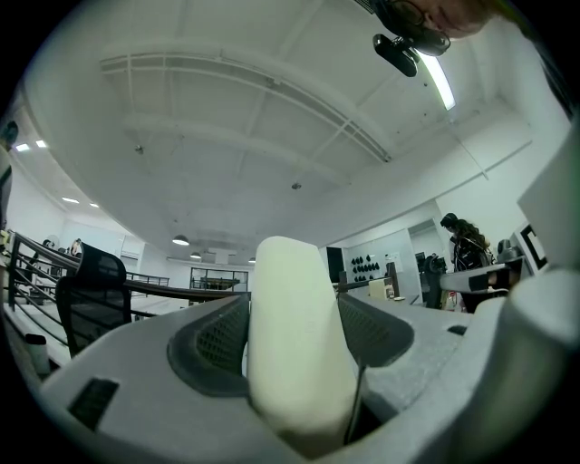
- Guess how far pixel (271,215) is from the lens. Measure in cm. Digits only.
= 449.3
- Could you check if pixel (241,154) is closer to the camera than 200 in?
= yes
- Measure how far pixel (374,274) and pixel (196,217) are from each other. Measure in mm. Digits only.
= 6309
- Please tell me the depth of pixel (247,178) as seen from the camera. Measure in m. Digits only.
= 3.032
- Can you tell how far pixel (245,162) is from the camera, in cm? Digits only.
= 264.3
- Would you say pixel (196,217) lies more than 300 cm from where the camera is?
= yes
